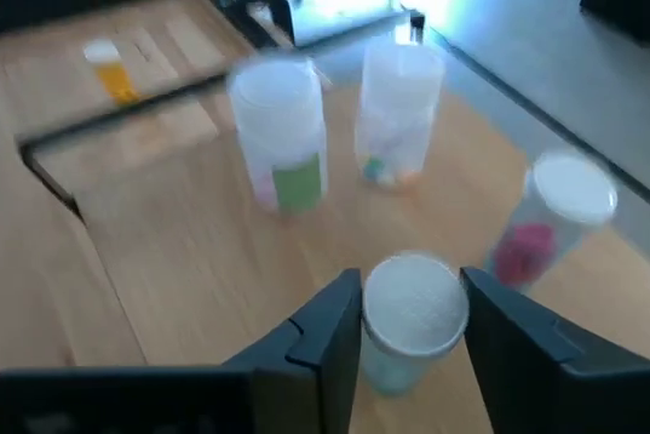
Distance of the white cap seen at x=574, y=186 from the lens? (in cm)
~12.0cm.
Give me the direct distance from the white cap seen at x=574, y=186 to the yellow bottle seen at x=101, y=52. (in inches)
~16.7in.
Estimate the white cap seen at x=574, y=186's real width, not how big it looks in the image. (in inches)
~1.1in.
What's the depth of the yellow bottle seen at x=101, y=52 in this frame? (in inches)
~14.2in.
